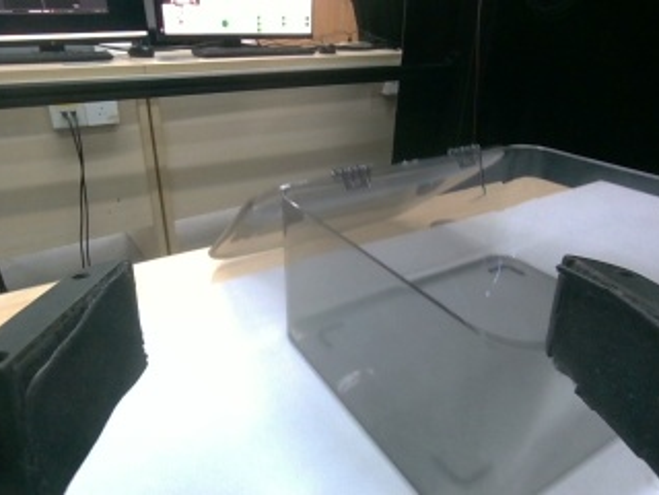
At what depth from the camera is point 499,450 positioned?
6.80 inches

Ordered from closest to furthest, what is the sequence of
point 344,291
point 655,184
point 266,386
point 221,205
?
1. point 344,291
2. point 266,386
3. point 655,184
4. point 221,205

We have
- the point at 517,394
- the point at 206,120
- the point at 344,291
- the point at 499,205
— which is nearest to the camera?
the point at 517,394

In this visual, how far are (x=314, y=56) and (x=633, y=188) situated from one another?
4.677 feet

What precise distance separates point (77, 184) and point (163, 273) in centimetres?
107.4

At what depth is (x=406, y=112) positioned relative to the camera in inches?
55.06

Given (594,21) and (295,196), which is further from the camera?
(594,21)

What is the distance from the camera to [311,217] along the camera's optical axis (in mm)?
222

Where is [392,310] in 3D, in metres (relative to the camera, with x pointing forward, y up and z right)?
(0.184, -0.026, 0.025)

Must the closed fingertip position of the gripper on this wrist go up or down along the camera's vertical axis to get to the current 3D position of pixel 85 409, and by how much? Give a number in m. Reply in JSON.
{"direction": "down", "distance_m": 0.019}

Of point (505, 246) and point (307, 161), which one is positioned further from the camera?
point (307, 161)

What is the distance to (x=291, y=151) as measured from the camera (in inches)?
63.89

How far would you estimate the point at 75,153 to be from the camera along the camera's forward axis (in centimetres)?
119.5

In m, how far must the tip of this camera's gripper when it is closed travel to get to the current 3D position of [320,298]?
0.123

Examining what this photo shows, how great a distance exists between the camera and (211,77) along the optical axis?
0.995 meters

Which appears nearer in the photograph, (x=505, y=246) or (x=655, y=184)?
(x=655, y=184)

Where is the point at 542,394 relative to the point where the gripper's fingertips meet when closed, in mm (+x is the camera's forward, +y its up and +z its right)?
(50, -45, 74)

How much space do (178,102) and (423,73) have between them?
2.420ft

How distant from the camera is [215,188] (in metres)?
1.519

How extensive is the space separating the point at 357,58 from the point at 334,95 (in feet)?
0.481

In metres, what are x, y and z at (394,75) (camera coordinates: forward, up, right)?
(1.280, 0.488, 0.182)

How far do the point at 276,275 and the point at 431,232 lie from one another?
127 millimetres

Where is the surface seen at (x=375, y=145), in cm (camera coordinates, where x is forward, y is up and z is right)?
(183.1, 41.4, 18.5)

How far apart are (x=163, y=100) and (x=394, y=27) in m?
1.064

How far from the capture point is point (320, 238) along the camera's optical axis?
0.719 ft

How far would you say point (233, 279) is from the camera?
13.67 inches

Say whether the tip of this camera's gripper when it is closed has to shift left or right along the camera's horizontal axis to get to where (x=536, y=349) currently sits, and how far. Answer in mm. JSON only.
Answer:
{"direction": "right", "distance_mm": 65}
